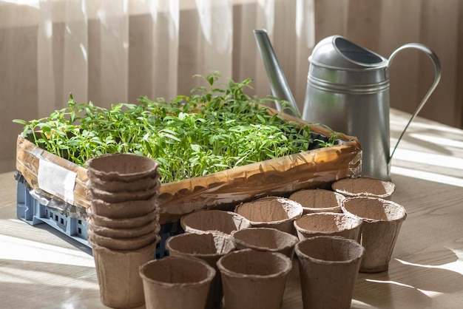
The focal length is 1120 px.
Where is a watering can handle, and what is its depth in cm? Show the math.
Position in the image: (433, 86)
Opposite edges: (390, 160), (425, 46)
Apparent span = sqrt((425 - 390)**2 + (160 - 46)**2) = 119 px
Physical span ~ 17.1 cm
Distance from the camera = focal length * physical span / apparent span = 1120 * 17.1 / 119 = 160.9 cm
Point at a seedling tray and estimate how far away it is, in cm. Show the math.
Position in the image: (208, 185)
Opposite edges: (28, 182), (359, 171)
Apparent span = sqrt((359 - 28)**2 + (182 - 171)**2) = 331 px
Physical span ~ 42.7 cm
Distance from the camera = focal length * physical span / apparent span = 1120 * 42.7 / 331 = 144.5 cm
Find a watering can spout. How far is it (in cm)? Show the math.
Position in the image: (275, 73)
Opposite edges: (257, 29), (293, 115)
Apparent span = sqrt((293 - 257)**2 + (115 - 29)**2) = 93 px
Physical span ~ 14.4 cm
Distance from the camera = focal length * physical span / apparent span = 1120 * 14.4 / 93 = 173.4 cm
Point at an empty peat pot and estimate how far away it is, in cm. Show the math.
Position in the image: (376, 229)
Opposite edges: (373, 197), (381, 270)
Apparent span = sqrt((381 - 373)**2 + (270 - 197)**2) = 73 px
Physical span ~ 9.2 cm
Distance from the camera = focal length * physical span / apparent span = 1120 * 9.2 / 73 = 141.2 cm
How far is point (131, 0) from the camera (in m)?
2.111
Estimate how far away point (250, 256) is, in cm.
127.0
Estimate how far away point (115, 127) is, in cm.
155.3
